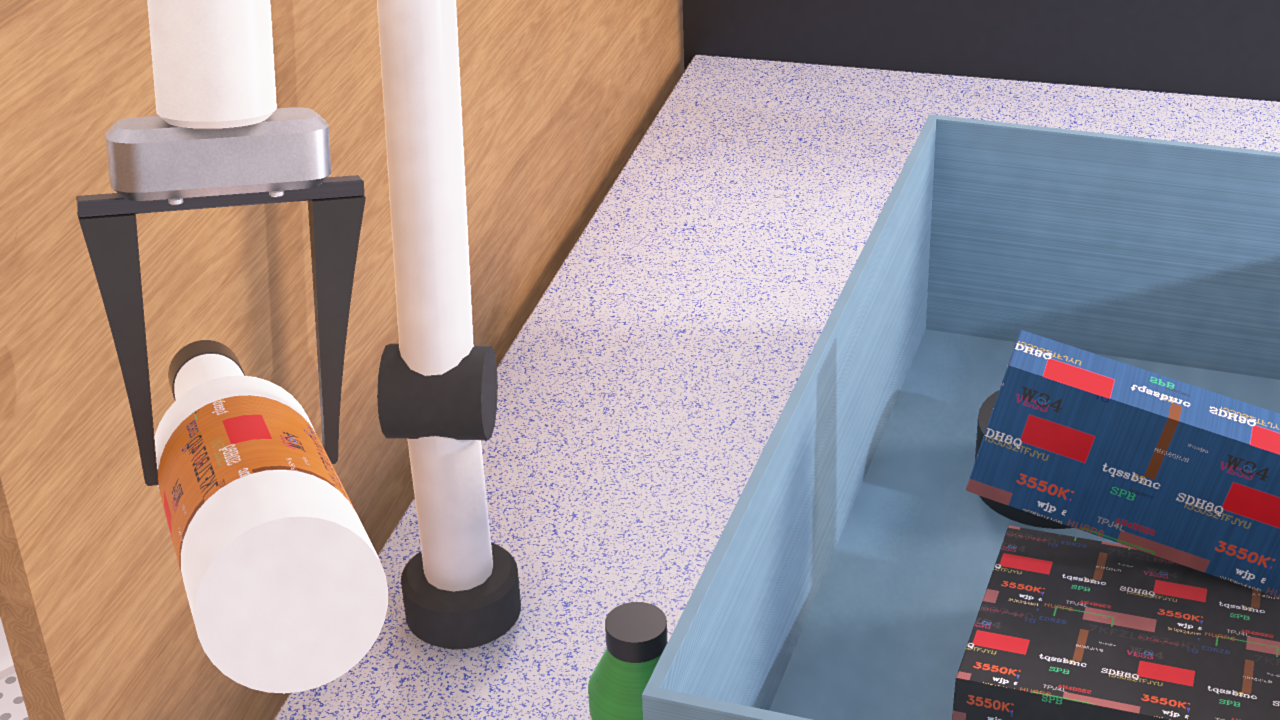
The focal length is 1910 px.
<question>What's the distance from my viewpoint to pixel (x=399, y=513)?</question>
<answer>Roughly 126 centimeters.</answer>
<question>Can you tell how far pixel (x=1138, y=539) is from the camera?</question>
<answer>Close to 104 centimeters.</answer>
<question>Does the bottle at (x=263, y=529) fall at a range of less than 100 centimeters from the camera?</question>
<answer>yep</answer>
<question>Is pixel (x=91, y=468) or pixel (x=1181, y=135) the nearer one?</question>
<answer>It's pixel (x=91, y=468).</answer>
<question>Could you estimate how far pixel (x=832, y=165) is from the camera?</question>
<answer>Maybe 161 centimeters.</answer>
